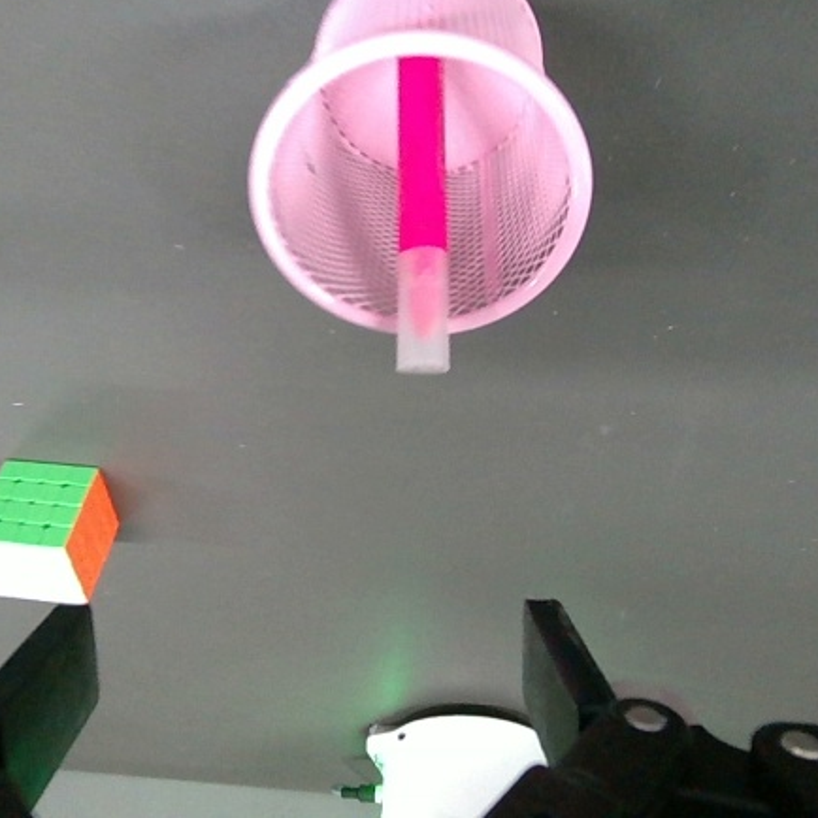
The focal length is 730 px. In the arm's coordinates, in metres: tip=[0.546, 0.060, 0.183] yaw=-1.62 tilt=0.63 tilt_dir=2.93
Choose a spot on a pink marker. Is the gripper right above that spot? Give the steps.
Pink marker: at (421, 87)
Going straight down, the gripper lands at: (383, 223)
Gap right in the image ≈ 0.016 m
Gap up in the image ≈ 0.077 m
Image right, in the arm's axes = (cos(yaw), sin(yaw)) = (cos(-1.62), sin(-1.62)) = (-0.049, -0.999)
Image up, in the arm's axes = (-sin(yaw), cos(yaw)) = (0.999, -0.049)
Move = gap right × image right + gap up × image up = 0.016 × (-0.049, -0.999) + 0.077 × (0.999, -0.049) = (0.076, -0.020) m
New position = tip + move = (0.546, 0.060) + (0.076, -0.020) = (0.622, 0.040) m
Distance to move = √(0.076² + (-0.020)²) = 0.079 m
Lined up (within 0.02 m)? 0.079 ≥ 0.02, so no
